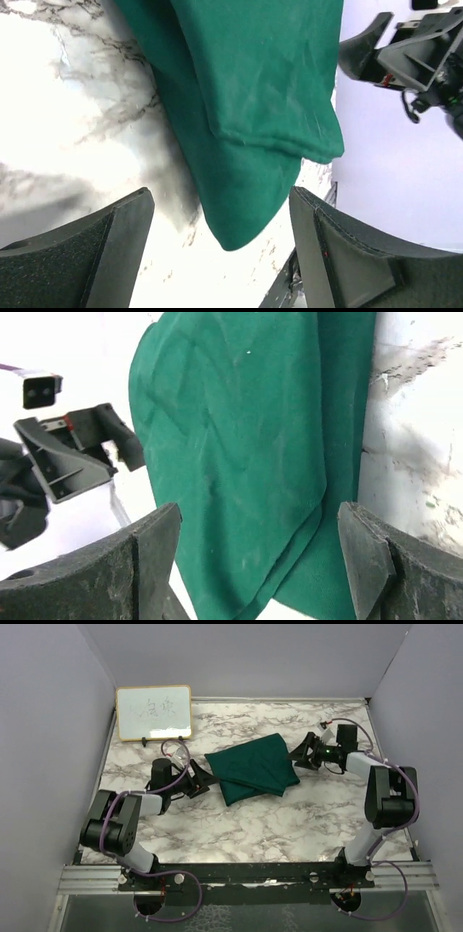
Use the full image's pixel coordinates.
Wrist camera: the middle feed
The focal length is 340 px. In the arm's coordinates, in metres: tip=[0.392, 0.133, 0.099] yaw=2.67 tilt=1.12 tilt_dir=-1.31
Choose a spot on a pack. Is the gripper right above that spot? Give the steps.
Pack: pixel (247, 406)
Spot straight below the gripper: (292, 502)
Offset right in the picture: about -0.034 m
Offset up in the picture: about 0.047 m
Picture right, in the arm's axes = (cos(yaw), sin(yaw)) = (cos(2.67), sin(2.67)) = (-0.891, 0.454)
Picture up, in the arm's axes = (-sin(yaw), cos(yaw)) = (-0.454, -0.891)
Move = offset right * picture right + offset up * picture up = -0.034 * (-0.891, 0.454) + 0.047 * (-0.454, -0.891) = (0.009, -0.057) m
New position = tip + move = (0.392, 0.133) + (0.009, -0.057) = (0.401, 0.076) m
Distance to move = sqrt(0.009^2 + (-0.057)^2) = 0.058 m
Lined up (within 0.02 m)? 0.058 >= 0.02, so no
